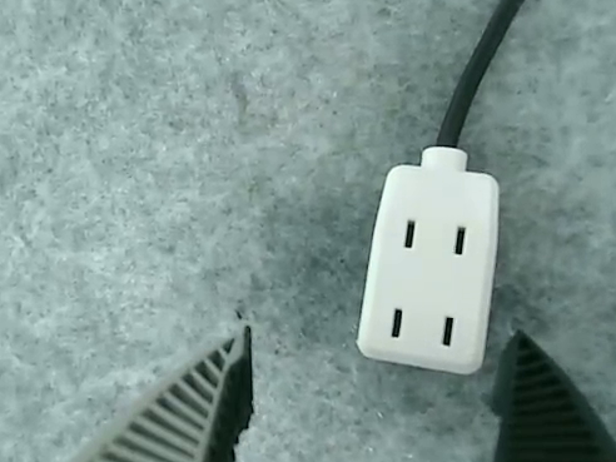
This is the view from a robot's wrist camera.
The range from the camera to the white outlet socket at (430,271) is 13.3 cm.
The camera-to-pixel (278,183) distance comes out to 16.5 cm.
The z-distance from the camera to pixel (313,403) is 15.7 cm.
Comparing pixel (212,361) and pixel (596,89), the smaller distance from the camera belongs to pixel (212,361).
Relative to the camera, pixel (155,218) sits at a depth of 17.2 cm.
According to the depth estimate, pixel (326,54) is 16.6 cm from the camera.
